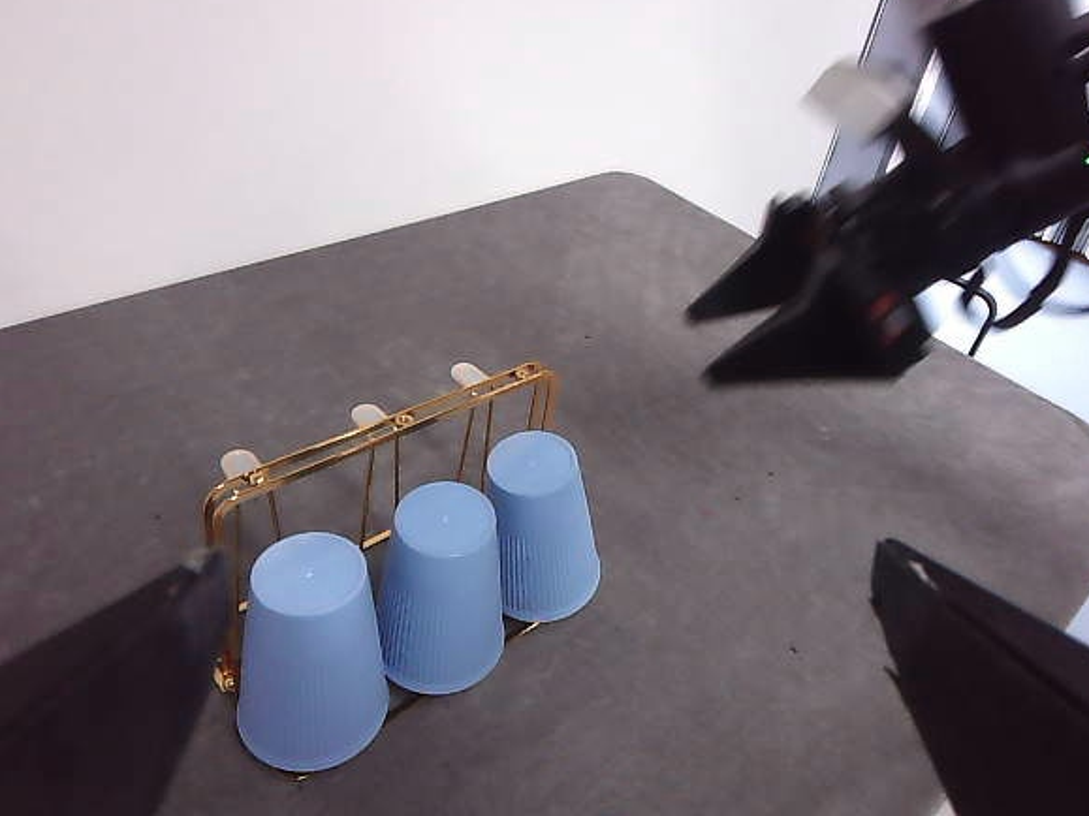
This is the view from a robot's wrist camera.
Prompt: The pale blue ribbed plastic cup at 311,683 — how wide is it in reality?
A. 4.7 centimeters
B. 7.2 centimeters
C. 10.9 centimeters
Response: B

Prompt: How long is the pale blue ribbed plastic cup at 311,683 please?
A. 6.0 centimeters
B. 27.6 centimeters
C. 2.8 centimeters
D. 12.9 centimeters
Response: D

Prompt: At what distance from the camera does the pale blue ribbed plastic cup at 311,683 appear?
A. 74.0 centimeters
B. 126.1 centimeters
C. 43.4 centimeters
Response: C

